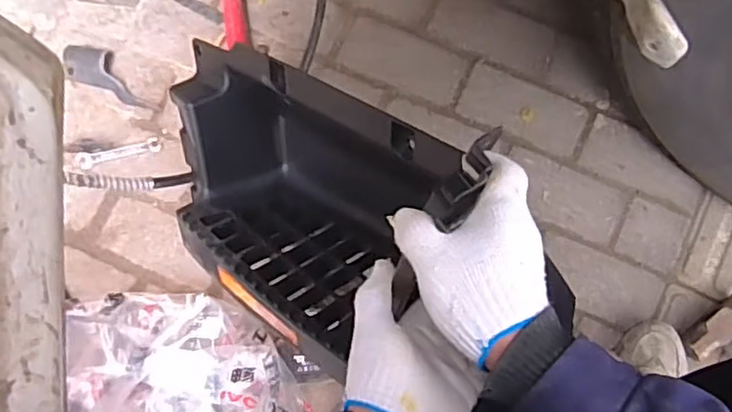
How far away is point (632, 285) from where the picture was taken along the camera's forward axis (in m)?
0.862

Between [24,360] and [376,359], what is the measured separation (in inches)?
8.18

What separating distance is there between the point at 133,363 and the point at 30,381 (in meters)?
0.629

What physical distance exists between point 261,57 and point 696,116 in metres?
0.503

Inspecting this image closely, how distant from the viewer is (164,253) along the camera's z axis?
0.969m

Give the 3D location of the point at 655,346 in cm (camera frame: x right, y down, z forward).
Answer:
(39.3, 18.9, 79.2)

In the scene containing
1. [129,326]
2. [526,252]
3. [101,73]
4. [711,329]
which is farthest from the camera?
[101,73]

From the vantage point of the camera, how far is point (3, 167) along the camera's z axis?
338 millimetres

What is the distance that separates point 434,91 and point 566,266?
33.2 centimetres

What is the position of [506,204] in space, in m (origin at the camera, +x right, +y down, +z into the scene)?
(0.096, 0.000, 0.418)

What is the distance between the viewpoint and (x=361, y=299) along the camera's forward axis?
0.477 metres

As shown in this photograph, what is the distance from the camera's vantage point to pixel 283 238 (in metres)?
0.801

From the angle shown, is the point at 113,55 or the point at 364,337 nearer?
the point at 364,337

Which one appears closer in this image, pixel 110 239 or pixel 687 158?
pixel 687 158

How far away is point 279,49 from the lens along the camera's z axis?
1.032m

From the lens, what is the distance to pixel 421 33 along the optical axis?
100.8 cm

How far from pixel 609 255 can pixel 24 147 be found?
75.5 centimetres

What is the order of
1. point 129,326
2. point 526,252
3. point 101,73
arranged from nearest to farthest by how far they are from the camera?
point 526,252 → point 129,326 → point 101,73

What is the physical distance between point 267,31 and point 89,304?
47.6 cm

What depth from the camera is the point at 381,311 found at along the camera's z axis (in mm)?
462

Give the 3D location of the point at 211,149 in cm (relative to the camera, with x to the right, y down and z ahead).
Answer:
(-18.6, -6.6, 82.8)

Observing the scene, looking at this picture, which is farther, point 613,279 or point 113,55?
point 113,55

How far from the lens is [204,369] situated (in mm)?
883
